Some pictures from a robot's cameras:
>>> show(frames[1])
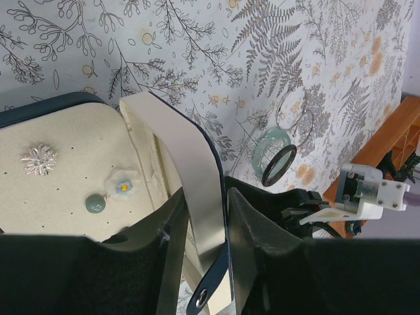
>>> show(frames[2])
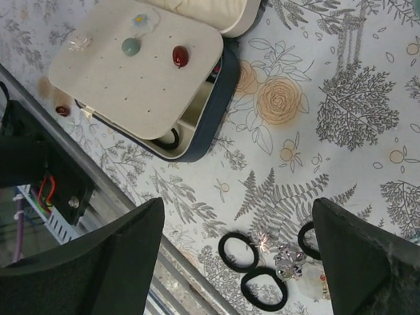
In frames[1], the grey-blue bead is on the left.
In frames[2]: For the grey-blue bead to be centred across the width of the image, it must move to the right.
